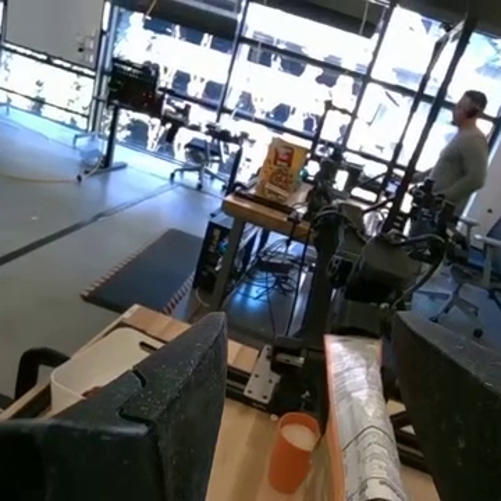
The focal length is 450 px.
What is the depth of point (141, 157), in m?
5.08
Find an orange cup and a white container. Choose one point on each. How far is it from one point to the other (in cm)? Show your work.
Orange cup: at (298, 433), depth ≈ 68.7 cm
White container: at (93, 368), depth ≈ 71.5 cm
Gap across the image ≈ 33.7 cm
Depth gap = 71.5 - 68.7 = 2.8 cm
Straight-line distance = √(gap across the image² + depth gap²) = √(33.7² + 2.8²) = 33.8 cm
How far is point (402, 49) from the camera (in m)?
4.47
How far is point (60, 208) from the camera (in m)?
3.55
